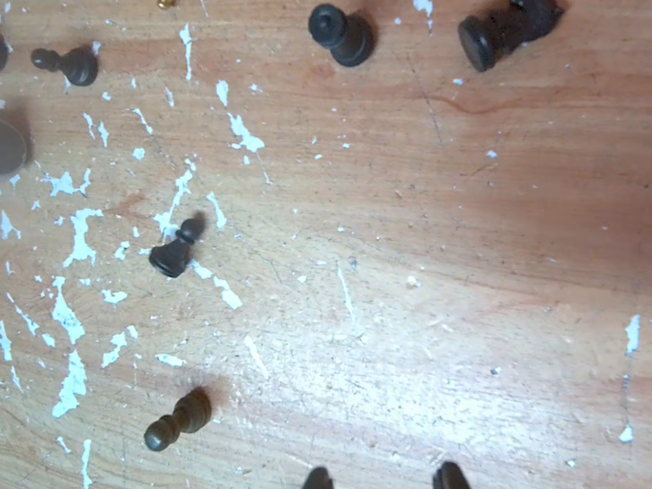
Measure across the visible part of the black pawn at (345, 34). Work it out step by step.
True size ≈ 2.6 cm
Opposite edges: (316, 7), (368, 57)
Size in the image = √((368 - 316)² + (57 - 7)²) = 72 px
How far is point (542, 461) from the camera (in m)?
0.172
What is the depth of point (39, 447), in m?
0.250
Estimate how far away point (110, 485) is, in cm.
23.7
